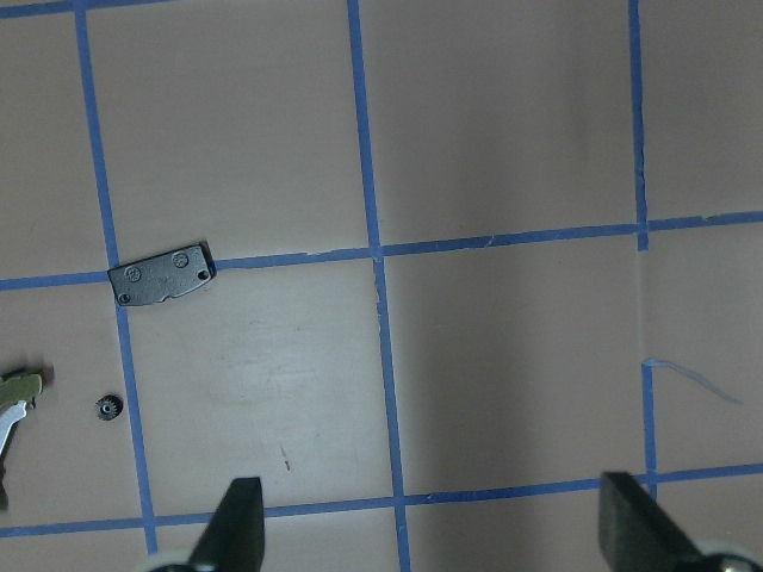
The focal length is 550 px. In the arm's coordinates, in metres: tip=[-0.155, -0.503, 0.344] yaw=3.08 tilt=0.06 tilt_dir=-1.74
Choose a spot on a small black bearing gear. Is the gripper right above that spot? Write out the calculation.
Small black bearing gear: pixel (110, 405)
Going straight down, the gripper lands at: (399, 329)
Offset right in the image ~ -0.269 m
Offset up in the image ~ -0.066 m
Image right, in the arm's axes = (cos(yaw), sin(yaw)) = (cos(3.08), sin(3.08)) = (-0.998, 0.062)
Image up, in the arm's axes = (-sin(yaw), cos(yaw)) = (-0.062, -0.998)
Move = offset right * image right + offset up * image up = -0.269 * (-0.998, 0.062) + (-0.066) * (-0.062, -0.998) = (0.273, 0.049) m
Target = tip + move = (-0.155, -0.503) + (0.273, 0.049) = (0.118, -0.454) m
Length of the move = sqrt(0.273**2 + 0.049**2) = 0.277 m
Lined up (within 0.02 m)? 0.277 >= 0.02, so no
